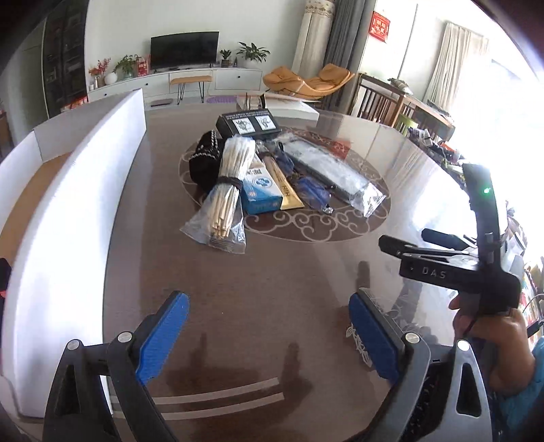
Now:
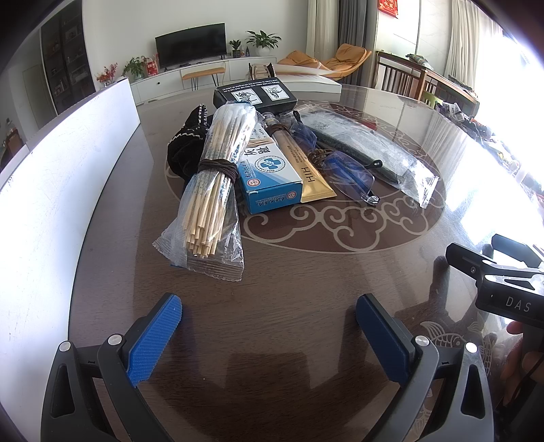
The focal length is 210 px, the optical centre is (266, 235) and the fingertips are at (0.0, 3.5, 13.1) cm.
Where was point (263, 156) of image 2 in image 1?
[257, 176]
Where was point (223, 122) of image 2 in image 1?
[234, 151]
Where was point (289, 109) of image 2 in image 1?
[274, 136]
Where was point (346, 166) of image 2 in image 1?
[313, 186]
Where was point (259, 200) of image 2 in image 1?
[255, 206]
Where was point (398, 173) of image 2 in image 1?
[351, 192]
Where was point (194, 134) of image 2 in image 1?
[211, 155]
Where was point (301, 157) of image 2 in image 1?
[281, 178]
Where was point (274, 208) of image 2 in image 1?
[263, 211]
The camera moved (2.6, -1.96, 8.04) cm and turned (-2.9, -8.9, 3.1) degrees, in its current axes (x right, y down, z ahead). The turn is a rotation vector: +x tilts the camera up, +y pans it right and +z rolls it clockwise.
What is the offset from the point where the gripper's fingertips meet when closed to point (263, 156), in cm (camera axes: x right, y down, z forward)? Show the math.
Same point in image 1: (257, 176)
Lens distortion: small
Corrected for the turn = (257, 176) rotated by (2.9, 8.9, -3.1) degrees = (286, 164)
Parallax in x = 286 - 263 = 23 px
Pixels from centre = 286 - 266 = 20 px
Depth = (focal length · move right - pixels from centre · move ahead) / parallax = (210 · 2.6 - 20 · 8.04) / 23 = (546 - 160.8) / 23 = 385.2 / 23 = 16.7 cm
Right of the camera ≈ -0.2 cm
Down from the camera ≈ -6.6 cm
From the fingertips = (right, down, depth) - fingertips = (-0.2, -6.6, 16.7) - (0.0, 3.5, 13.1) = (-0.2, -10.1, 3.6) cm
Between the fingers? no
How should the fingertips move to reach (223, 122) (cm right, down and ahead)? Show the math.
Same point in image 1: (234, 151)
Lens distortion: significant, but it mostly cancels in the depth
Corrected for the turn = (234, 151) rotated by (2.9, 8.9, -3.1) degrees = (262, 141)
Parallax in x = 262 - 223 = 39 px
Pixels from centre = 262 - 266 = -4 px
Depth = (focal length · move right - pixels from centre · move ahead) / parallax = (210 · 2.6 - (-4) · 8.04) / 39 = (546 - (-32.16)) / 39 = 578.16 / 39 = 14.8 cm
Right of the camera ≈ -3.4 cm
Down from the camera ≈ -9.0 cm
From the fingertips = (right, down, depth) - fingertips = (-3.4, -9.0, 14.8) - (0.0, 3.5, 13.1) = (-3.4, -12.5, 1.7) cm
Between the fingers? no
